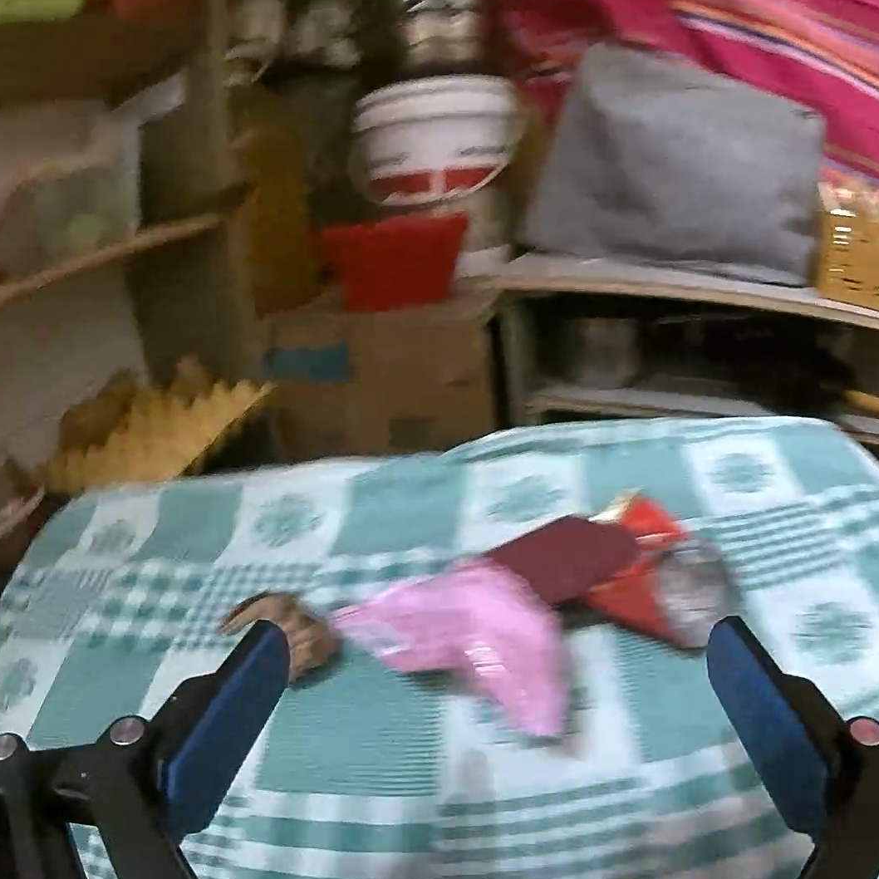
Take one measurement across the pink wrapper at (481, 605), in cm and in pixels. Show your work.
True span ≈ 4.4 cm
Opposite edges: (450, 670), (500, 567)
Apparent span = sqrt((500 - 450)^2 + (670 - 567)^2) = 114 px
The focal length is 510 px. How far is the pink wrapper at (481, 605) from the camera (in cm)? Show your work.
Distance from the camera = focal length * true span / apparent span = 510 * 4.4 / 114 = 19.7 cm
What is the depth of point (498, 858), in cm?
14.9
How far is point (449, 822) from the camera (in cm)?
16.2
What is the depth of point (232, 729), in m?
0.077
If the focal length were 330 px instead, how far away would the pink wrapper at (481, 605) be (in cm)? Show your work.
Distance from the camera = focal length * true span / apparent span = 330 * 4.4 / 114 = 12.7 cm
